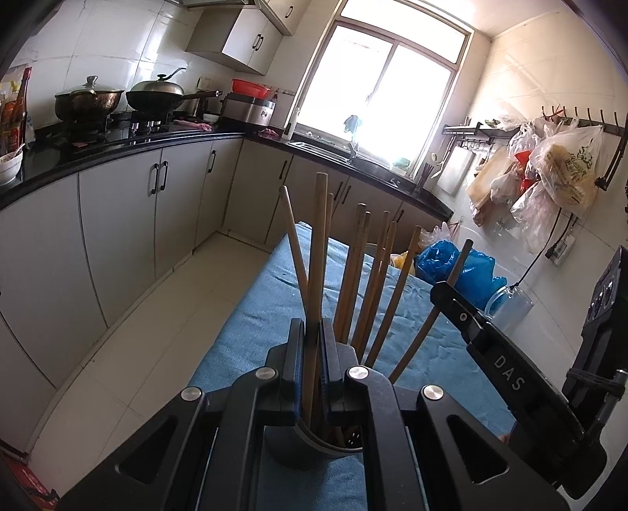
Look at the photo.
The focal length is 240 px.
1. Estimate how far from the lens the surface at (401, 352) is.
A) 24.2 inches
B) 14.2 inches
B
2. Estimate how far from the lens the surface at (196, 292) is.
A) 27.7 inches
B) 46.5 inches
B
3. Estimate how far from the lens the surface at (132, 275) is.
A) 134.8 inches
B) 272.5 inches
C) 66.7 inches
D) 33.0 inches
D
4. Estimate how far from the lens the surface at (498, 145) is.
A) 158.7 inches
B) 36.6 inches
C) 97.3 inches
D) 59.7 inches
B
